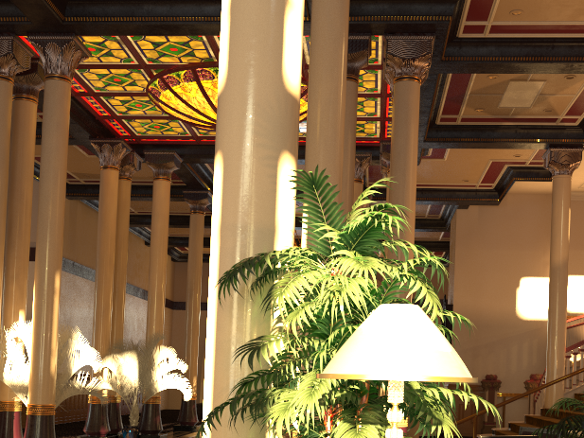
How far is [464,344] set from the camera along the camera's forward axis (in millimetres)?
20949

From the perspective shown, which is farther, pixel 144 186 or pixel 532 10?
pixel 144 186

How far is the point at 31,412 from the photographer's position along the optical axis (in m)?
10.9

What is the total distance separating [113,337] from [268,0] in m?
14.0

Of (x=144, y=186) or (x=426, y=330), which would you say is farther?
(x=144, y=186)

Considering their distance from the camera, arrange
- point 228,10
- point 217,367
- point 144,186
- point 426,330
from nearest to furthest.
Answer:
point 426,330 < point 217,367 < point 228,10 < point 144,186

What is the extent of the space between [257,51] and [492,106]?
1190 cm

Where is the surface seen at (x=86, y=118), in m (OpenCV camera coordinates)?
(-3.82, -1.81, 15.92)

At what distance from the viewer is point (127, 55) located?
13.1 meters

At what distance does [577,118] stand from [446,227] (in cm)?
939

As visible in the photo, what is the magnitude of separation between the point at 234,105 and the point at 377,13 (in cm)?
785

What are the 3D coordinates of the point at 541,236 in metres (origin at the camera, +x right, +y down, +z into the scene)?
(6.48, 0.44, 21.30)

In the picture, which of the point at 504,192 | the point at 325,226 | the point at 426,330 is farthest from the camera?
the point at 504,192

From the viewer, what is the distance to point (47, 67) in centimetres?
1177

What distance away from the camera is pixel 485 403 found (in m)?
2.69

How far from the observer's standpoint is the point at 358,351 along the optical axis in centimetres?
202

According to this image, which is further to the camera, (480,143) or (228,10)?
(480,143)

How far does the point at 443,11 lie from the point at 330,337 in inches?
350

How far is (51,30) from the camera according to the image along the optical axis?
1161 cm

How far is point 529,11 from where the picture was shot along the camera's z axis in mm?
11166

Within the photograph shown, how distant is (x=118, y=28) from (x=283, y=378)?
9.00 meters

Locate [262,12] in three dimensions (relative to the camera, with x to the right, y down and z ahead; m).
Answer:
(-0.13, -0.82, 3.52)

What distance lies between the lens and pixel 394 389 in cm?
209
